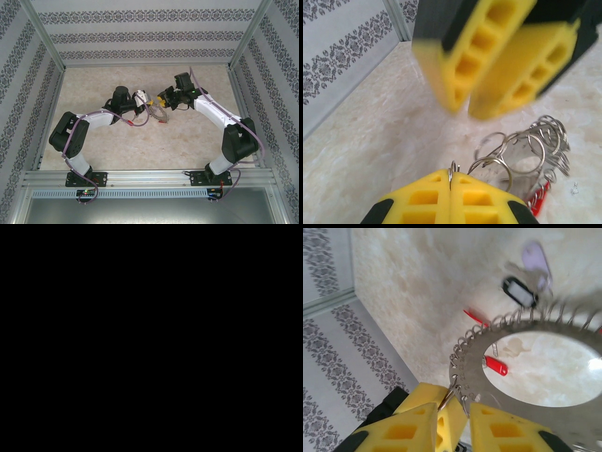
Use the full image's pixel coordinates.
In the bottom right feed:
Along the approach direction, how far must the gripper still advance to reach the red key at (495, 366) in inches? Round it.
7 inches
what sideways move puts the gripper in line with the red key at (495, 366) in inches? Round it.
Right by 3 inches
